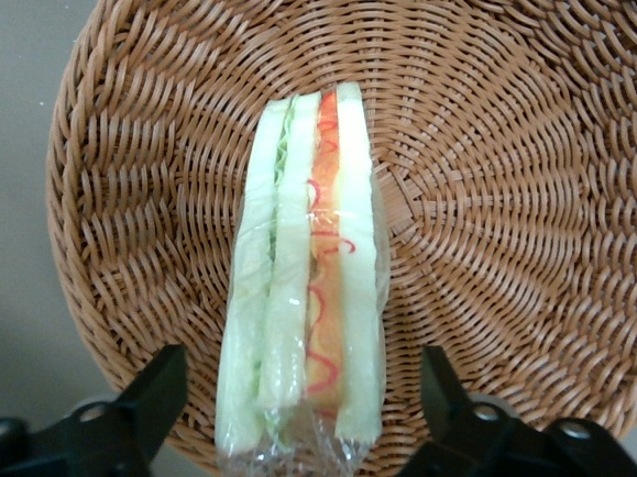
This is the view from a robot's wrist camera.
### Say whether the sandwich at 309,302 is less than 3 centimetres from the pincer tips. True or false?
False.

